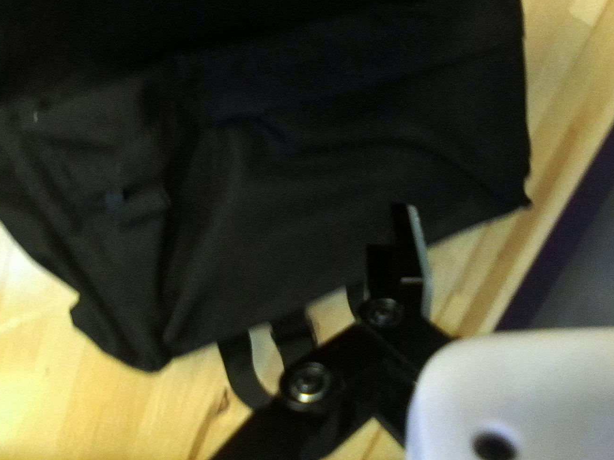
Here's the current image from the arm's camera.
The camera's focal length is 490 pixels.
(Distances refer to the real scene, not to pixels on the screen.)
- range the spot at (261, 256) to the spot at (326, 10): 15.0 centimetres
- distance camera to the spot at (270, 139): 29.0 centimetres
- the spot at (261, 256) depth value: 30.8 centimetres
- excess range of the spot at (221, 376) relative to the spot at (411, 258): 29.1 centimetres
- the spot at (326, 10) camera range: 27.9 centimetres
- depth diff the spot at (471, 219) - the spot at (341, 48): 5.5 centimetres
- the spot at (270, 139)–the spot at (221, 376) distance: 22.5 centimetres
